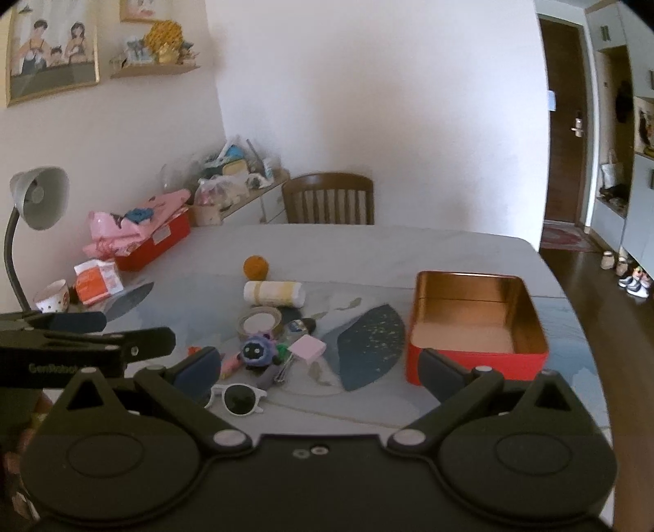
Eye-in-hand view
1. From this vantage point, how far off is the surface at (576,301), in centimeters?
143.3 cm.
2. What depth does the camera see the surface at (409,84) at, in centimeters?
107.5 cm.
3. Report the depth value at the surface at (310,328). Report lengths in centimeters.
46.9 cm.
4. How far is the surface at (332,293) from where the picture was taken, in centimeters?
56.3 cm.
5. How far is the surface at (409,84) from the surface at (310,328), in centimeters?
117.1 cm.
